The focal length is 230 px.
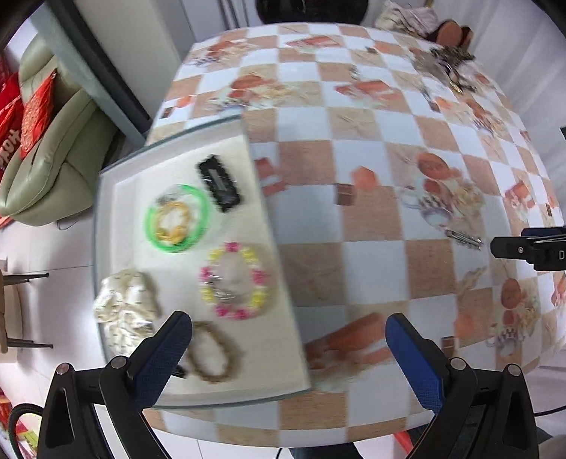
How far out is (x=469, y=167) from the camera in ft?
0.789

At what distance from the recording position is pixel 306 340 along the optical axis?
19.6 centimetres

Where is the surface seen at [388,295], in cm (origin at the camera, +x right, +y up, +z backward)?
(10.3, -6.3, -20.2)

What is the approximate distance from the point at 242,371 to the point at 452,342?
0.727 ft

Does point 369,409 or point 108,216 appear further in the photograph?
point 108,216

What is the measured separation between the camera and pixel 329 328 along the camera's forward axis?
197mm

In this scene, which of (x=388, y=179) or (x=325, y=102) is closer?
(x=388, y=179)

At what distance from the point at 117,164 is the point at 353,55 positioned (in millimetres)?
423

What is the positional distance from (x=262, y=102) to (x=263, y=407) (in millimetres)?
368

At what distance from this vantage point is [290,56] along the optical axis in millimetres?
327

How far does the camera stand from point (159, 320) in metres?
0.202

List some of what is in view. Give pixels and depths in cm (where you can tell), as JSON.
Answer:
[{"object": "worktop", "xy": [379, 223], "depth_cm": 22.5}, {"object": "grey-rimmed tray", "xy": [273, 253]}]

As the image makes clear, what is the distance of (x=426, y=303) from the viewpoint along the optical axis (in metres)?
0.195

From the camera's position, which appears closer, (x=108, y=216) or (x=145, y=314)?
(x=145, y=314)

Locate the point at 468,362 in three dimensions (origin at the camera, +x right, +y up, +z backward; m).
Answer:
(0.209, -0.144, -0.164)

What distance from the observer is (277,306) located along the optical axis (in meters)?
0.203

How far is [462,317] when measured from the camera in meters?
0.184

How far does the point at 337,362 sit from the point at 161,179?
28.7 centimetres
